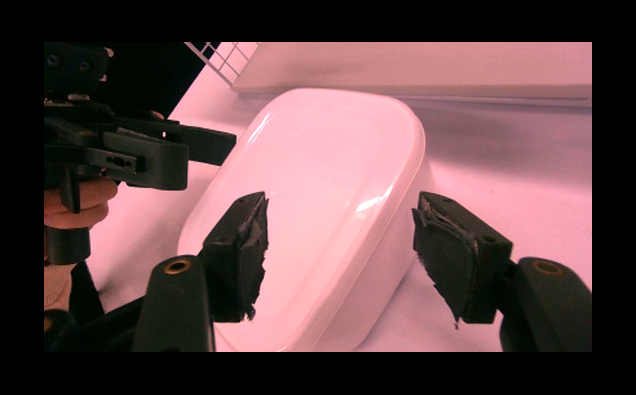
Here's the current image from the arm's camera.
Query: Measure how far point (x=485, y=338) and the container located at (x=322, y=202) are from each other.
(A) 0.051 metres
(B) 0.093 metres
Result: (B) 0.093 metres
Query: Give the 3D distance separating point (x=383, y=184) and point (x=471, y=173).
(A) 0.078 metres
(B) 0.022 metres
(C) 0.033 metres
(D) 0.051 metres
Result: (A) 0.078 metres
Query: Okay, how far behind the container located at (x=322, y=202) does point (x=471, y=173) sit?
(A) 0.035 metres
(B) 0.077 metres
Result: (A) 0.035 metres
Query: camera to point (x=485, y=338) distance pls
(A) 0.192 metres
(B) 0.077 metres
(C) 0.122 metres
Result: (C) 0.122 metres
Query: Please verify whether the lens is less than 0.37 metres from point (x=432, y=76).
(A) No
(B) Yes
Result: (B) Yes
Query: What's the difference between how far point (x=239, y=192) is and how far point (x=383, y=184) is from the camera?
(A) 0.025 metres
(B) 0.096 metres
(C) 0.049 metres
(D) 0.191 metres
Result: (C) 0.049 metres
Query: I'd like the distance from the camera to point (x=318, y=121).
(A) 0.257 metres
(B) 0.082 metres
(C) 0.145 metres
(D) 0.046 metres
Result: (C) 0.145 metres
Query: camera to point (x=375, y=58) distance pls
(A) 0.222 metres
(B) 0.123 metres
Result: (A) 0.222 metres
